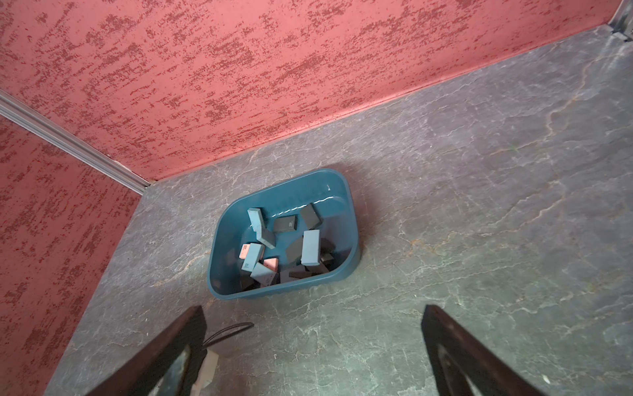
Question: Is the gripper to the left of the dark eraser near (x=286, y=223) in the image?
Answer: Nope

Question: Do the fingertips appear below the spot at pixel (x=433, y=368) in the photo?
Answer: Nope

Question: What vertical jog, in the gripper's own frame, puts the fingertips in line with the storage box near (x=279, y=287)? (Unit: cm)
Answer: 14.0cm down

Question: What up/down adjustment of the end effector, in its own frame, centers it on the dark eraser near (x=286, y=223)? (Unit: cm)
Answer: 13.8cm down

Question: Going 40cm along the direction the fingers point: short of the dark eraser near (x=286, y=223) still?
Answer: Nope

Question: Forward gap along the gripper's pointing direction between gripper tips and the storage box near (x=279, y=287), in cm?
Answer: 14.3cm

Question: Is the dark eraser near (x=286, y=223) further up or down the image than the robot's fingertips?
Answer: Up

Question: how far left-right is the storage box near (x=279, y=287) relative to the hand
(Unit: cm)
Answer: 4.5cm left

